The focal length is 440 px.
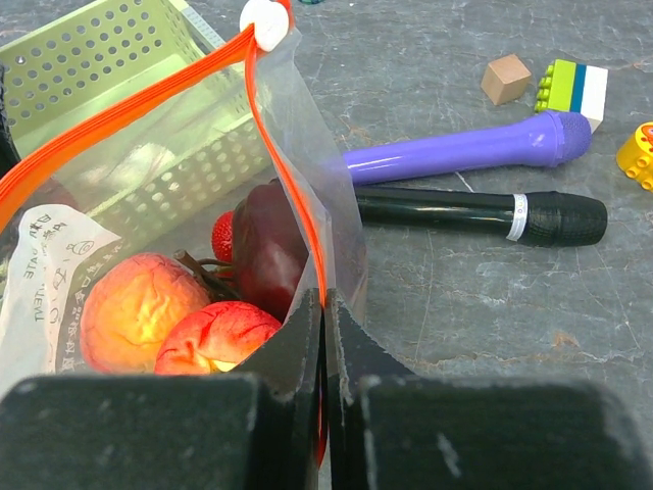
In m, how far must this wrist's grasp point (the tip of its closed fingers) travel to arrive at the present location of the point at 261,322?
0.05

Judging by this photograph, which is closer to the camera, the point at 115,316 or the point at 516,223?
the point at 115,316

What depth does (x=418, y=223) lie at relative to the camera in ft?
1.19

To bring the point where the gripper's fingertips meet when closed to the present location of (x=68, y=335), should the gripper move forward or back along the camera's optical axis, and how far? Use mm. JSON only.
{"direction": "forward", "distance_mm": 52}

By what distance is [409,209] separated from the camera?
0.36 meters

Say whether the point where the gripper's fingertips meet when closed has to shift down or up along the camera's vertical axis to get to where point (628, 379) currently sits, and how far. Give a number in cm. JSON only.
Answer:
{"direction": "down", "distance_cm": 8.2}

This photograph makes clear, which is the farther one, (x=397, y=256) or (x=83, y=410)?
(x=397, y=256)

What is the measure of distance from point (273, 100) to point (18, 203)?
9.6 centimetres

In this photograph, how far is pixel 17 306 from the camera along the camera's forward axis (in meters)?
0.18

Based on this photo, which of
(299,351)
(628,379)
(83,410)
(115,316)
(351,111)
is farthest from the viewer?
(351,111)

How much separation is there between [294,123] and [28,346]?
0.14 m

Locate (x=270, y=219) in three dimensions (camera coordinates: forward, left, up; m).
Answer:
(0.220, 0.027, 0.012)

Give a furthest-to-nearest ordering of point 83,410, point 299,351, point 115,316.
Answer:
1. point 115,316
2. point 299,351
3. point 83,410

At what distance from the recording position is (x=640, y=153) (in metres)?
0.37

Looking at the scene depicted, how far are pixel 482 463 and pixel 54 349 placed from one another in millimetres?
209

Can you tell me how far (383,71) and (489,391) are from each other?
18.52 inches

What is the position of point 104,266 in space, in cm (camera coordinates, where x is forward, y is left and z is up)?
(22.1, 11.1, -1.1)

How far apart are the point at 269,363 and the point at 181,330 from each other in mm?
110

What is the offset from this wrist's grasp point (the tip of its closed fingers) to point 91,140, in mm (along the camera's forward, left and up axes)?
(0, 79, 53)

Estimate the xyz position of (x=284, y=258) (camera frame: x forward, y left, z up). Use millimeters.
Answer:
(210, 20, -7)

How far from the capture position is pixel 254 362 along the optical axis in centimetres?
8.5

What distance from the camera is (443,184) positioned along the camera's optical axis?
39.5 centimetres

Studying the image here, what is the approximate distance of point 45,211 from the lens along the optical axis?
181 mm

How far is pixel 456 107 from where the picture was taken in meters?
0.44

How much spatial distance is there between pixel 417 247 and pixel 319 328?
0.28 metres

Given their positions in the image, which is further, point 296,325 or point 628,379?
point 628,379

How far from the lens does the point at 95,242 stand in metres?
0.21
